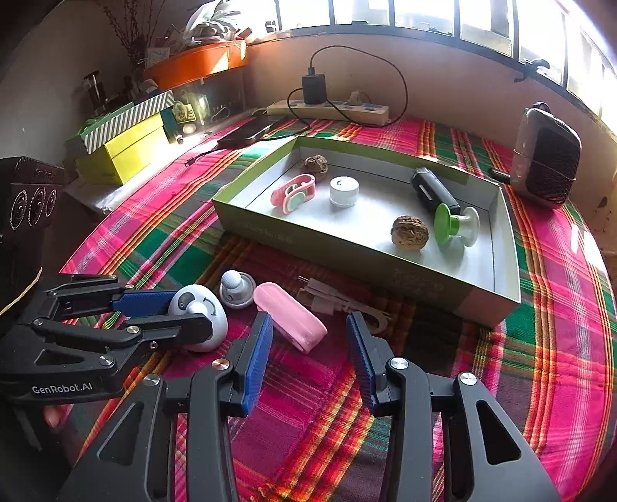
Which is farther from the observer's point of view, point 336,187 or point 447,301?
point 336,187

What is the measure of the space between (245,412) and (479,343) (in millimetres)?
147

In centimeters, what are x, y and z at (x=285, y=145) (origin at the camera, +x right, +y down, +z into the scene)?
(-2.4, -12.7, 24.5)

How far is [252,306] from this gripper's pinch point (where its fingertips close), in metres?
0.05

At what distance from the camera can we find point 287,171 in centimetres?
26.7

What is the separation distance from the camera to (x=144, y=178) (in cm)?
34.0

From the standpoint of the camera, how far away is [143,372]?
126 mm

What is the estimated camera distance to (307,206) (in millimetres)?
220

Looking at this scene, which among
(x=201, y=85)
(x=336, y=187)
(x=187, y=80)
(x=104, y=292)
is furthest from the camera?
(x=201, y=85)

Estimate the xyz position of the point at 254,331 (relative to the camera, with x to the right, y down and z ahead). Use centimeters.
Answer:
(-2.3, 3.2, 10.0)

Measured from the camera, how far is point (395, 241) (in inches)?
6.65

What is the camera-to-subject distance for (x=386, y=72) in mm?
376

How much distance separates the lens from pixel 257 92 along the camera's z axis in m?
0.54

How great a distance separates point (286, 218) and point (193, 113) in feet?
1.54

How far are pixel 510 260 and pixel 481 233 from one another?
0.06 metres

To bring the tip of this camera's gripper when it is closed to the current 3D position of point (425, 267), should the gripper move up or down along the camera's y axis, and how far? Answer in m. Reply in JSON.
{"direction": "up", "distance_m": 0.032}

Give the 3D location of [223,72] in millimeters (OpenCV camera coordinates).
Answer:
(-197, -443, 408)

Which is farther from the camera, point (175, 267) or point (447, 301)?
point (175, 267)

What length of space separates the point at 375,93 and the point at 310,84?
0.15 m

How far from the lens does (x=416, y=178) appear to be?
20.6cm

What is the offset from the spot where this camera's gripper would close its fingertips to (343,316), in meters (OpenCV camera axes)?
(0.022, 0.001, 0.019)

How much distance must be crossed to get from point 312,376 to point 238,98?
657 mm

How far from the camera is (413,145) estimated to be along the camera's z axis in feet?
1.02

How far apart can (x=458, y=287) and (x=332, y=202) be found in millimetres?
137

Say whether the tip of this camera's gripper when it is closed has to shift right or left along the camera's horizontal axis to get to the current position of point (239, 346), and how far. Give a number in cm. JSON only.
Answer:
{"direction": "left", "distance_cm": 2.8}

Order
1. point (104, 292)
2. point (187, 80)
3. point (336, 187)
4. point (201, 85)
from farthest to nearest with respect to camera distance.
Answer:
point (201, 85)
point (187, 80)
point (336, 187)
point (104, 292)

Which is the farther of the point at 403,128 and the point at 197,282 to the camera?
the point at 403,128
